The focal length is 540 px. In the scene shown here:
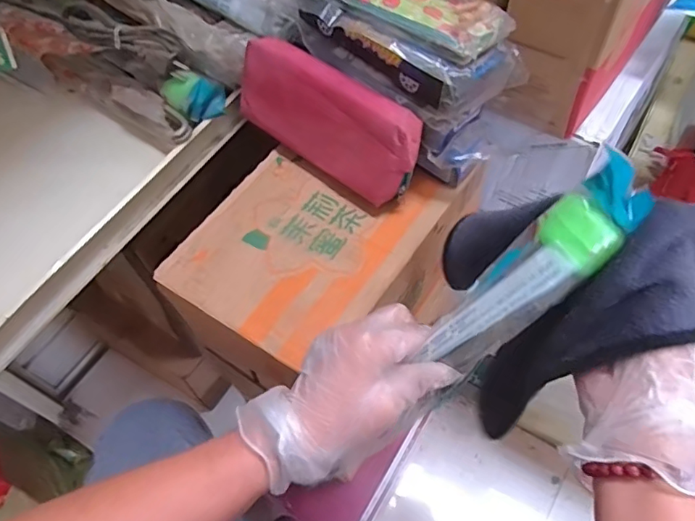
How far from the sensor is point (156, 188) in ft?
1.807

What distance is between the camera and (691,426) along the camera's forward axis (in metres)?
0.285

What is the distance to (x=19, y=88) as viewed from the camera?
642 millimetres

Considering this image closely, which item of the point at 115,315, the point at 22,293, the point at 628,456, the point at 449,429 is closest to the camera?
the point at 628,456

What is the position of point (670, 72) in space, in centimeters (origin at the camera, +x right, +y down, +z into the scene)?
(54.0, -31.4, 90.5)

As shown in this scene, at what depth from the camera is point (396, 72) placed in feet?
1.564

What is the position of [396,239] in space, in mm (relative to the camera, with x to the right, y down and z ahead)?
(45, -19, 495)

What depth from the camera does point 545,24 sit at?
1.491 ft

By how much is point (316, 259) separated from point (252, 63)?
213 mm

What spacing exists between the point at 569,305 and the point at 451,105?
19.7 centimetres

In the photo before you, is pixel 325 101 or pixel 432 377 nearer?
pixel 432 377

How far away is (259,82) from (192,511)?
40.4cm

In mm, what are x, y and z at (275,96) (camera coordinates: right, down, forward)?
(-72, -164, 539)

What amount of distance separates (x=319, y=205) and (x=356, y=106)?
10.2 cm

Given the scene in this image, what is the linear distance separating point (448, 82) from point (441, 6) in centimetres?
7.3

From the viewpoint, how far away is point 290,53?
51.1cm

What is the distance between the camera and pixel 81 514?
30.2 centimetres

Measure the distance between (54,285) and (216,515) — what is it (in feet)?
0.926

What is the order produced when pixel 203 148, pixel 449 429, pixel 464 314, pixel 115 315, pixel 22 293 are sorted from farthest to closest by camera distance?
pixel 449 429
pixel 115 315
pixel 203 148
pixel 22 293
pixel 464 314

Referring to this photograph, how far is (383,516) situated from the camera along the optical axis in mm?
989

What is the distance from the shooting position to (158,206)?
0.546m

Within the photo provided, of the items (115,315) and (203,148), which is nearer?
(203,148)

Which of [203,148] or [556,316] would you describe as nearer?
[556,316]
